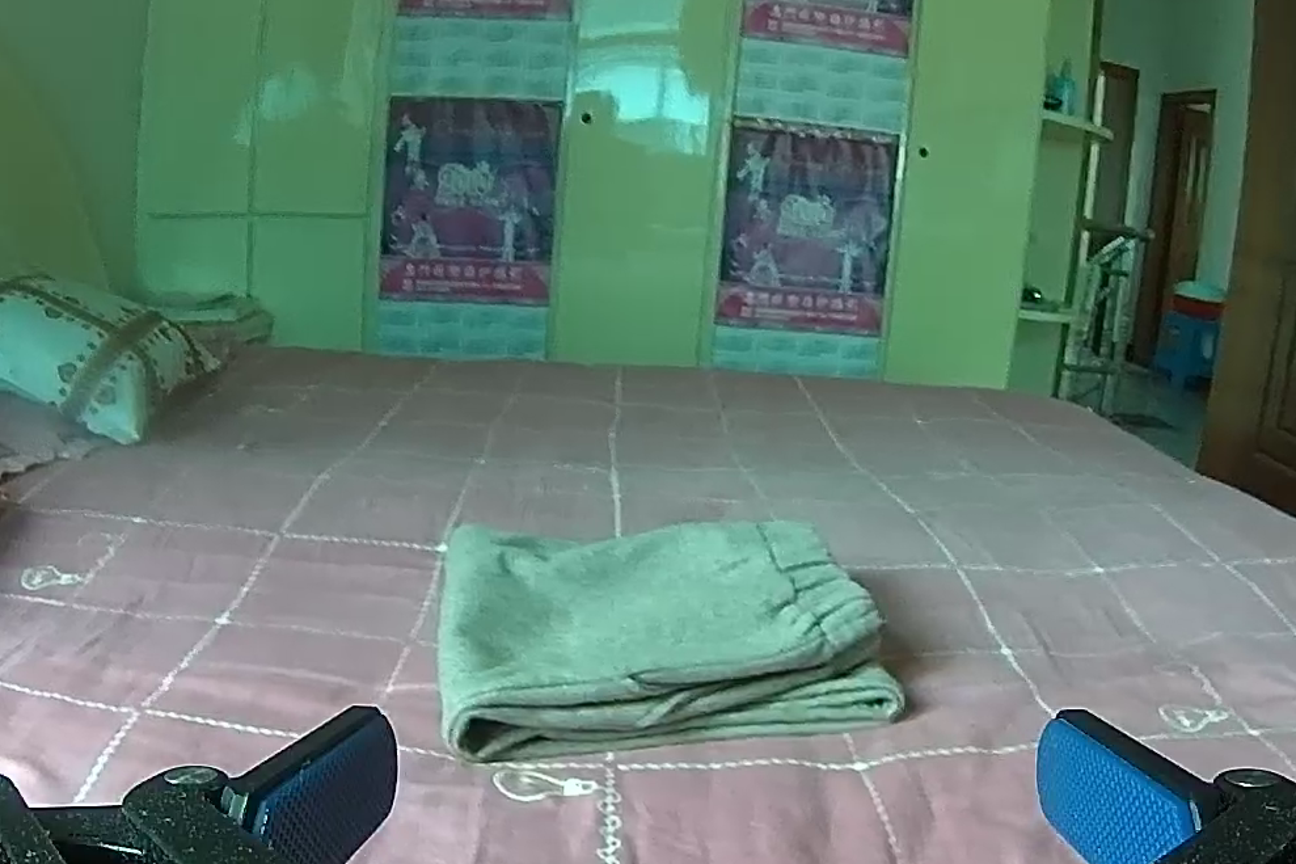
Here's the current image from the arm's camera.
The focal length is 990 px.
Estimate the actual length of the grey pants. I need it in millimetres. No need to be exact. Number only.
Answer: 301
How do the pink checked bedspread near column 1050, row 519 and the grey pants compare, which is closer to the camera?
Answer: grey pants
